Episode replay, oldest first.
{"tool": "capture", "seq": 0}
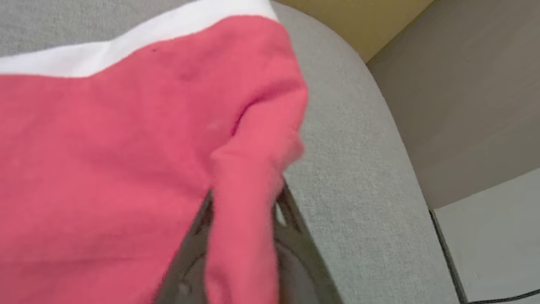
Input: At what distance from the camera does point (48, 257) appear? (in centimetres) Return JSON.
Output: {"result_cm": 11.3}
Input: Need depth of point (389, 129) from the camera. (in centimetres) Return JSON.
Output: {"result_cm": 32.6}
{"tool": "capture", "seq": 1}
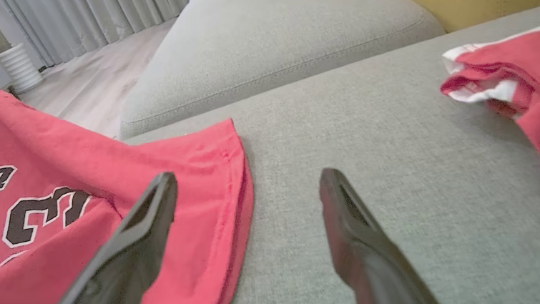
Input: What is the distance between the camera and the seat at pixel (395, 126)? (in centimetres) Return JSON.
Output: {"result_cm": 25.1}
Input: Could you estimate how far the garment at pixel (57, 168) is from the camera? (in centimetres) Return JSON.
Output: {"result_cm": 27.8}
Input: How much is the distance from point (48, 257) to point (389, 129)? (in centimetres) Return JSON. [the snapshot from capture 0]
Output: {"result_cm": 28.4}
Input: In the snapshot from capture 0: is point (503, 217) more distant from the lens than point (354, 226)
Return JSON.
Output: {"result": true}
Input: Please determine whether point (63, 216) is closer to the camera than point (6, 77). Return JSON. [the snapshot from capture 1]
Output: {"result": true}
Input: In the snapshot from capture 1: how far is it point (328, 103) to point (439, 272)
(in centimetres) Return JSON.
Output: {"result_cm": 18.1}
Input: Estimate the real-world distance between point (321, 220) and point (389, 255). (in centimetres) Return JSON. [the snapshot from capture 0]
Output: {"result_cm": 5.5}
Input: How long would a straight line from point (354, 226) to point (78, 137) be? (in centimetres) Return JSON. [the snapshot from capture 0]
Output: {"result_cm": 16.9}
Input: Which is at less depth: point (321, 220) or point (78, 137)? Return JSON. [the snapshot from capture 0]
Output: {"result": "point (78, 137)"}
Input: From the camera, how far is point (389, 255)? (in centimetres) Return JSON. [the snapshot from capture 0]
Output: {"result_cm": 23.3}
